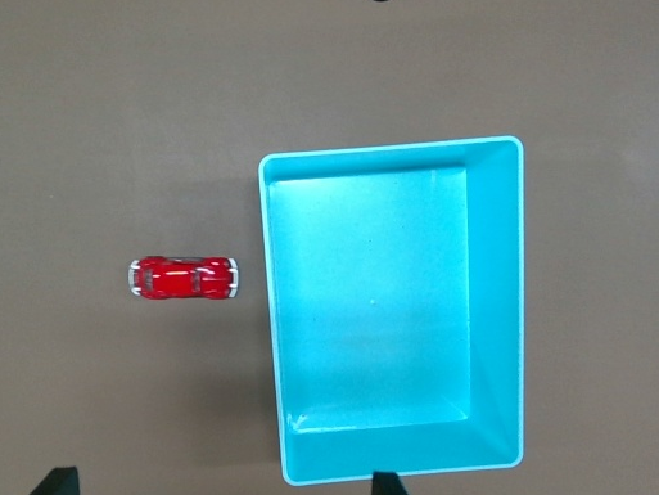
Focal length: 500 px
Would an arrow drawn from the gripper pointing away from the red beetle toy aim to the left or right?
right
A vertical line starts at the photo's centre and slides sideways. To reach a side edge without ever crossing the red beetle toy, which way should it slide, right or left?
right
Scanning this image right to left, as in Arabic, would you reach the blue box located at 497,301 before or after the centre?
before
